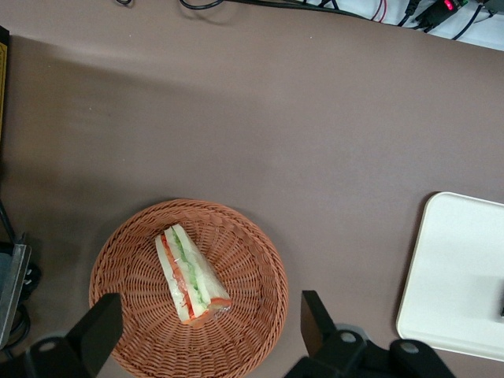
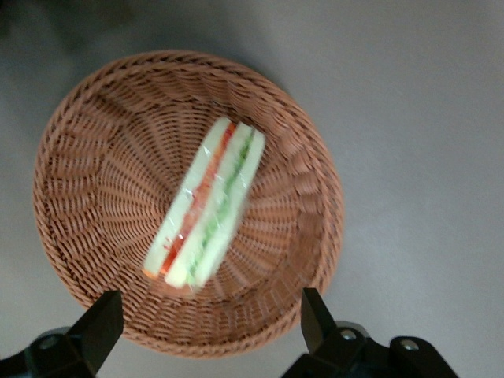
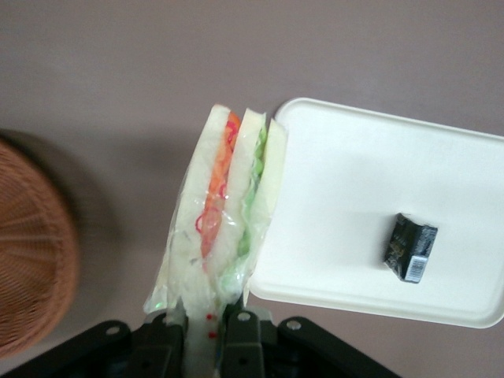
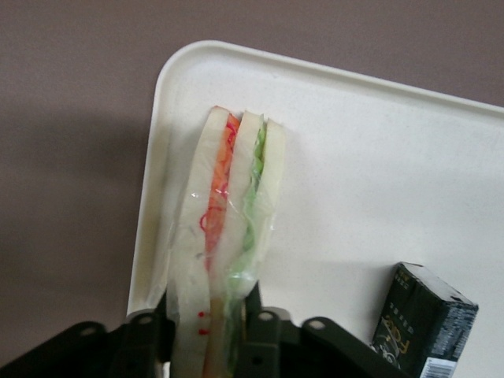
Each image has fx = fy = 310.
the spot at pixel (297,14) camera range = 19.2 centimetres
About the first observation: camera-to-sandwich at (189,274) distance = 40.4 centimetres
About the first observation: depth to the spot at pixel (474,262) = 51.7 centimetres
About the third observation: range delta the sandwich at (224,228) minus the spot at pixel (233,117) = -3.1 centimetres
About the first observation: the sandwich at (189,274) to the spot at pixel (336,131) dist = 31.8 centimetres
